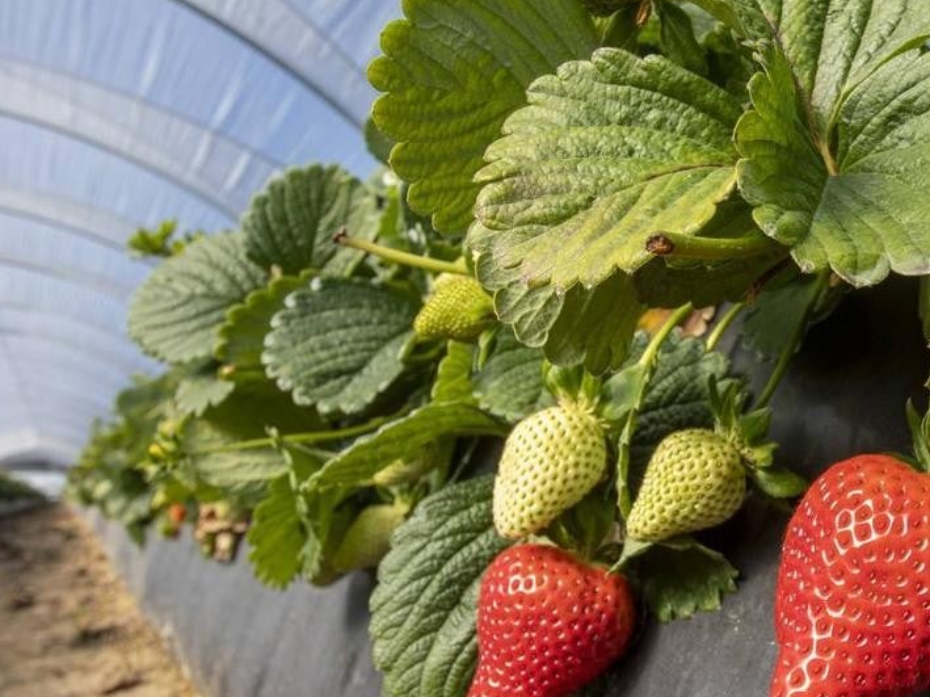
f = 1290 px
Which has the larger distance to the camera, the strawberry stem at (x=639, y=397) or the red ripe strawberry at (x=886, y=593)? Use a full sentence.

Of the strawberry stem at (x=639, y=397) and the red ripe strawberry at (x=886, y=593), the camera is farther from the strawberry stem.

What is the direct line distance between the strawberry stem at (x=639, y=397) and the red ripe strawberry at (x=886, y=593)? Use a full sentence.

The strawberry stem at (x=639, y=397) and the red ripe strawberry at (x=886, y=593) sit about 9.8 cm from each other.

